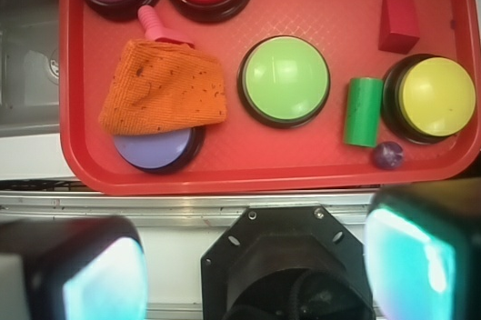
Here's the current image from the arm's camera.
If a tool sweeps the green button at (285, 79) leftward in the camera image, does the green button at (285, 79) get closer to the yellow button at (435, 95)?
Answer: no
If you stood opposite the camera facing the lens, which side is the yellow button at (435, 95) on, left or right?
Answer: left
Moving the green button at (285, 79) only sideways to close the gap with the dark red wedge at (400, 20), does it go right or left?
Answer: right
With y measured upward from the image's bottom edge, is the y of the dark red wedge at (400, 20) less than the y of the green button at (285, 79)?
Answer: no
Which direction, right or left, would you tug the dark red wedge at (400, 20) to get it nearer the middle of the image?
Answer: left
